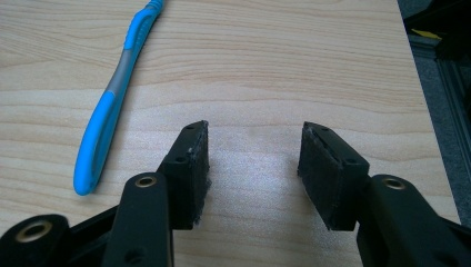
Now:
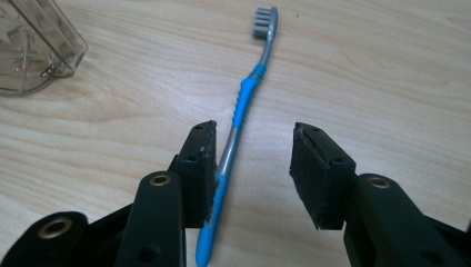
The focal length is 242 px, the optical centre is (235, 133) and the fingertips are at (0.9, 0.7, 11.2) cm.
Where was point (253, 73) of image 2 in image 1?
[147, 6]
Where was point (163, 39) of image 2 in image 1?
out of view
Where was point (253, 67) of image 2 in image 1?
[148, 2]
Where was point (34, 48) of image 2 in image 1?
out of view
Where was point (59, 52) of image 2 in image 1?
out of view
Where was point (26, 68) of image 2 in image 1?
out of view
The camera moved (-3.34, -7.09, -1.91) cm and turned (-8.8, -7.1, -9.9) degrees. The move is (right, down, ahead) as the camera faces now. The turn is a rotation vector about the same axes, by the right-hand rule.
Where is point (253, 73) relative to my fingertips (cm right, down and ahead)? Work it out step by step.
In image 1: (147, 6)
Lens distortion: small
Without the rotation = (147, 6) rotated by (8.8, 7.1, 9.9) degrees = (200, -53)
Parallax in y = -53 − 73 = -126 px
Pixels from centre = -53 − 133 = -186 px
Depth = (focal length × move down − pixels from centre × move ahead) / parallax = (242 × (-7.09) − (-186) × (-1.91)) / (-126) = (-1715.78 − 355.26) / (-126) = -2071.04 / (-126) = 16.4 cm
Right of the camera = (x − centre x) × depth / focal length = (253 − 235) × 16.4 / 242 = 1.2 cm
Down from the camera = (y − centre y) × depth / focal length = (73 − 133) × 16.4 / 242 = -4.1 cm
From the fingertips = (right, down, depth) − fingertips = (1.2, -4.1, 16.4) − (0.9, 0.7, 11.2) = (0.3, -4.8, 5.2) cm
Between the fingers? no
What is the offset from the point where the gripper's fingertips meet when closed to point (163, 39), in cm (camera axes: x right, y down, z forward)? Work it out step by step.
In image 1: out of view, so can't triangulate
Depth by eye ≈ 19.0 cm
Right of the camera = (x − centre x) × depth / focal length = (163 − 235) × 19.0 / 242 = -5.7 cm
Down from the camera = (y − centre y) × depth / focal length = (39 − 133) × 19.0 / 242 = -7.4 cm
From the fingertips = (right, down, depth) − fingertips = (-5.7, -7.4, 19.0) − (0.9, 0.7, 11.2) = (-6.6, -8.1, 7.8) cm
Between the fingers? no
